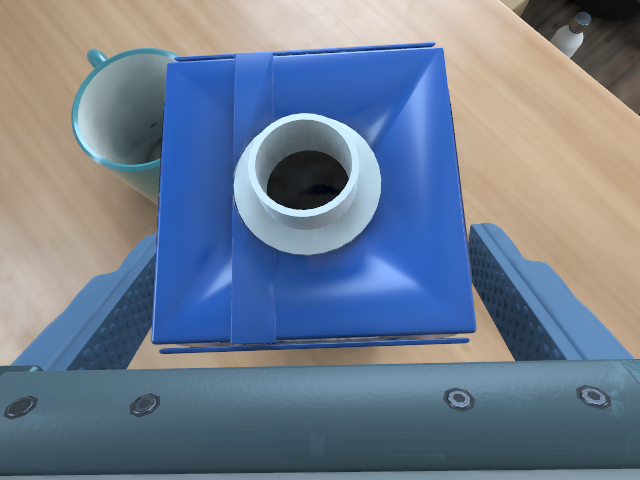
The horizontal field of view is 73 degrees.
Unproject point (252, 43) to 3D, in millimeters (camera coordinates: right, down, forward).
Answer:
(-57, -166, 363)

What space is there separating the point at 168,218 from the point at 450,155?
0.063 metres

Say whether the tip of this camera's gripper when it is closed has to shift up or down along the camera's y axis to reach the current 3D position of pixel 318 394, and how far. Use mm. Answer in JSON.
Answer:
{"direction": "down", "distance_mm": 21}

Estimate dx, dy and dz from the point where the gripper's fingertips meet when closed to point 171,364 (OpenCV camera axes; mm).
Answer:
(-104, 83, 139)

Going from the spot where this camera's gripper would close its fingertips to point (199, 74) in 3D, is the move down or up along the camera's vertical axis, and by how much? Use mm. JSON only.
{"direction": "up", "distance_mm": 44}

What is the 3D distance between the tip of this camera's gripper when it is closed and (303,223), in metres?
0.079

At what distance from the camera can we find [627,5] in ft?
4.270

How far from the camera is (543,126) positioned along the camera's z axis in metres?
0.334

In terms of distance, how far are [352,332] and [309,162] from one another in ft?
0.310

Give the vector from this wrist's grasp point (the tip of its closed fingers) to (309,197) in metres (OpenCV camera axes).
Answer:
(-0.004, -0.020, -0.007)

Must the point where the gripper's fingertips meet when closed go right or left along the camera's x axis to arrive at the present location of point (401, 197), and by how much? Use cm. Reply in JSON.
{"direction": "right", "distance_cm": 1.8}

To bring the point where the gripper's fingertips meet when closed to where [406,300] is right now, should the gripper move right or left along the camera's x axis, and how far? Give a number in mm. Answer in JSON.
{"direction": "right", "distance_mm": 18}

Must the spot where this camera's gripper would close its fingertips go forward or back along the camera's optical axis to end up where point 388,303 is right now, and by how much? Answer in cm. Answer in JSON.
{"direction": "back", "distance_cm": 7.6}

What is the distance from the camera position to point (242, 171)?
0.094m

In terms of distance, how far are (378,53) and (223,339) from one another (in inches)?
2.90

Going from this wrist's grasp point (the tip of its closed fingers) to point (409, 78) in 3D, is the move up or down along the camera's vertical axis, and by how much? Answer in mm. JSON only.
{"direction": "up", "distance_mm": 42}

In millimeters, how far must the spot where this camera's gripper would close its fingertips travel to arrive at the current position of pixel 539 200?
228

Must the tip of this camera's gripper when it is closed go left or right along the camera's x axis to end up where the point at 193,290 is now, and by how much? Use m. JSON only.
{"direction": "left", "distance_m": 0.026}

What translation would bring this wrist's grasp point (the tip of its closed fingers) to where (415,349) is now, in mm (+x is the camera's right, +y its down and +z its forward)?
(66, 71, 135)

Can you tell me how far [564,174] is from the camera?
32.4 cm
